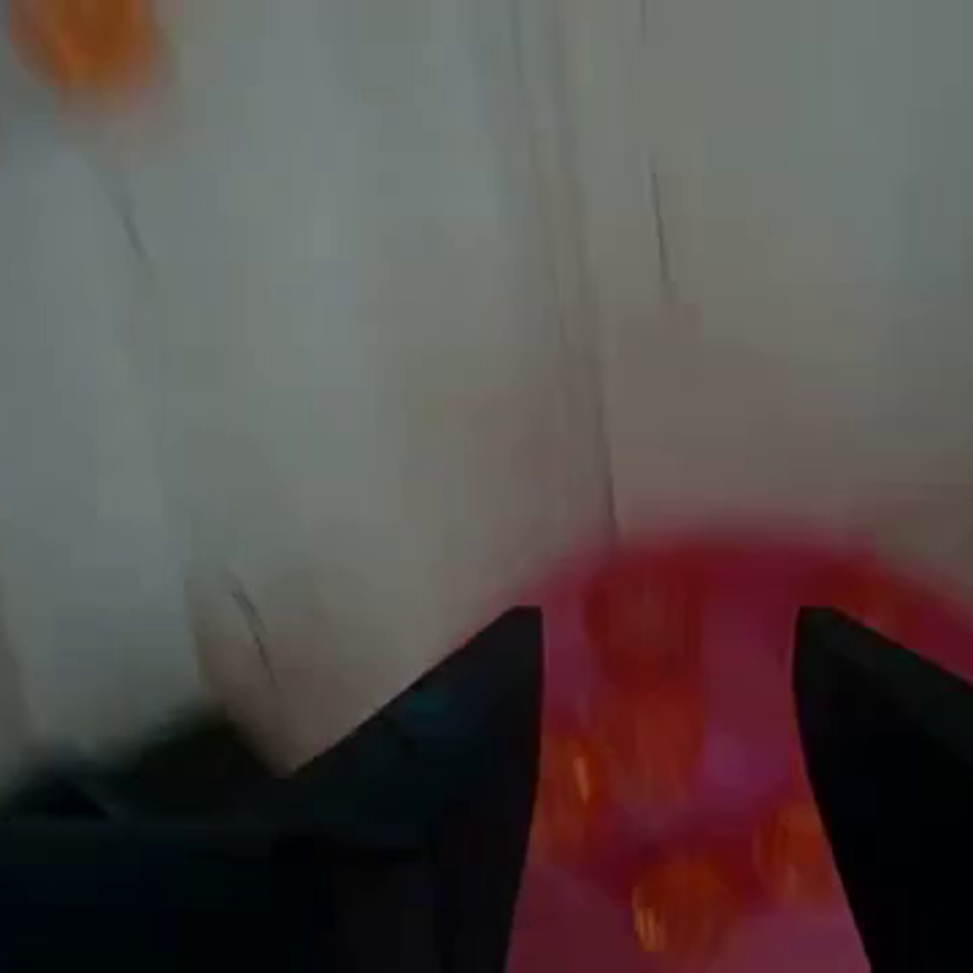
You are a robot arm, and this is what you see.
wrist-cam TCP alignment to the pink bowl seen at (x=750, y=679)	2.5 cm to the right; 4.3 cm down
